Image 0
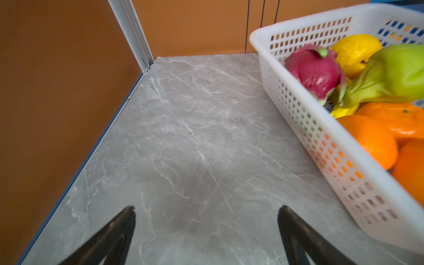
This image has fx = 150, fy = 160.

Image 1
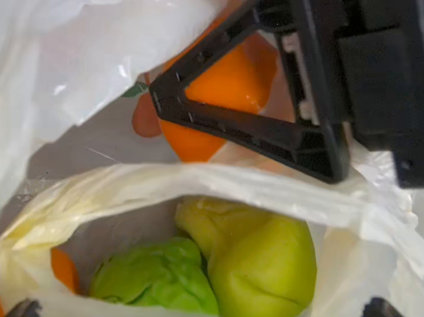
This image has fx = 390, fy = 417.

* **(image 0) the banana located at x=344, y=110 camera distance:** 230mm
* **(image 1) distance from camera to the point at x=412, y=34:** 96mm
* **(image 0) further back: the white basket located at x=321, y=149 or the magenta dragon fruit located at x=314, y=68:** The magenta dragon fruit
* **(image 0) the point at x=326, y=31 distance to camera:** 291mm
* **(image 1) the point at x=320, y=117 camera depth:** 120mm
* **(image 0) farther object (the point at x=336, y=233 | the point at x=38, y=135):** The point at x=38, y=135
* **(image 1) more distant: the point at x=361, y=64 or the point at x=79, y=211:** The point at x=79, y=211
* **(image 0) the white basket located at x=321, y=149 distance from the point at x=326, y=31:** 246mm
